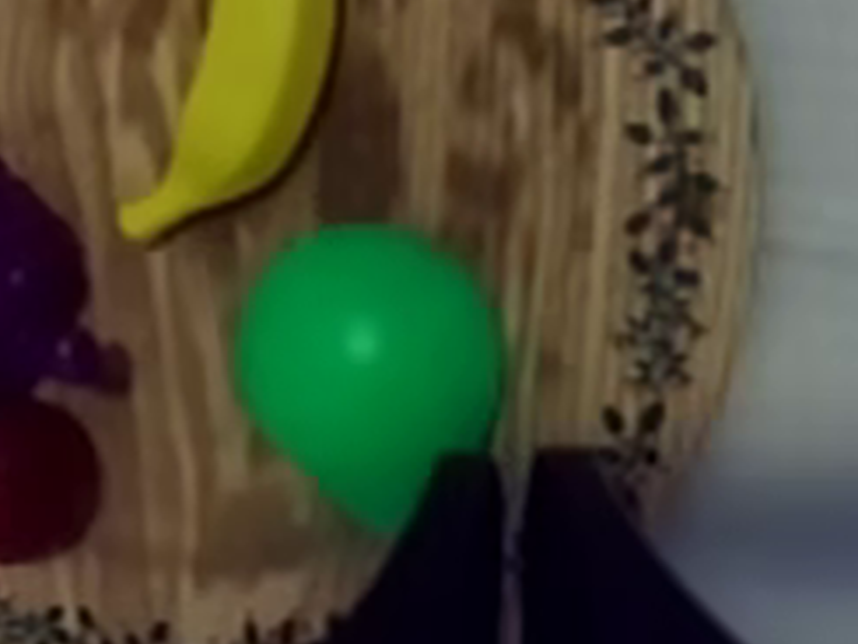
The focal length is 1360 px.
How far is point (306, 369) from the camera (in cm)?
33.3
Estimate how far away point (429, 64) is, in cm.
38.9
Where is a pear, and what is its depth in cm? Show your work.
Pixel: (362, 365)
Endpoints: (277, 449), (466, 268)
Size in the image = √((466 − 277)² + (449 − 268)²) = 262 px
True size ≈ 6.7 cm
Distance = focal length × true size ÷ size in the image = 1360 × 6.7 ÷ 262 = 34.8 cm
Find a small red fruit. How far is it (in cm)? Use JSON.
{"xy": [12, 470], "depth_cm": 36.3}
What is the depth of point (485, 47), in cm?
38.5
